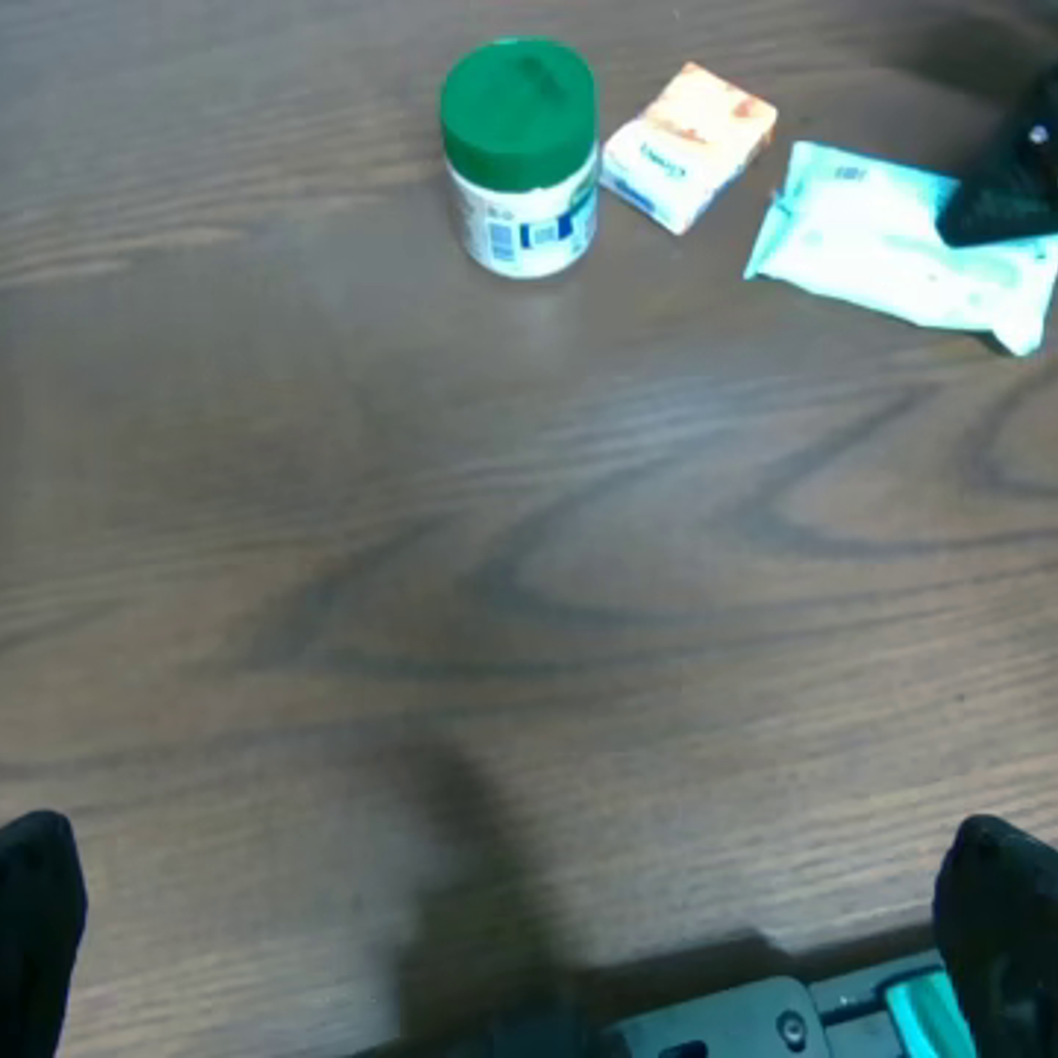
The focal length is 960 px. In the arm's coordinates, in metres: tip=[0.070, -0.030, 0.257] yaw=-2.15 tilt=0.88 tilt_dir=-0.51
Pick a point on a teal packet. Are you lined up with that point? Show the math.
Teal packet: pixel (850, 245)
Going straight down, the gripper lands at: (556, 933)
Error right in the image ~ 0.138 m
Error up in the image ~ 0.288 m
Image right, in the arm's axes = (cos(yaw), sin(yaw)) = (cos(-2.15), sin(-2.15)) = (-0.547, -0.837)
Image up, in the arm's axes = (-sin(yaw), cos(yaw)) = (0.837, -0.547)
Move = error right * image right + error up * image up = 0.138 * (-0.547, -0.837) + 0.288 * (0.837, -0.547) = (0.166, -0.273) m
Goal = tip + move = (0.070, -0.030) + (0.166, -0.273) = (0.236, -0.303) m
Distance to move = sqrt(0.166**2 + (-0.273)**2) = 0.320 m
Lined up (within 0.02 m)? 0.320 >= 0.02, so no
